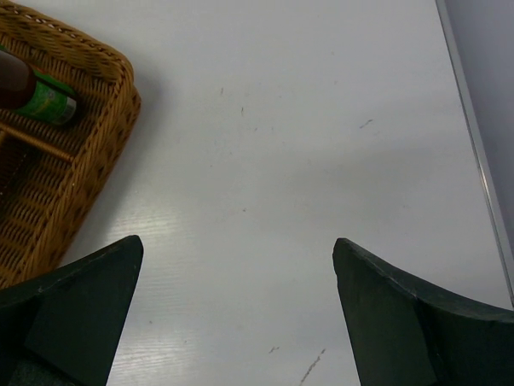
Which way is the wicker tray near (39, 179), left or right of the gripper jaws? left
8 centimeters forward along the gripper axis — would that still leave it short of the wicker tray? Return a boolean. true
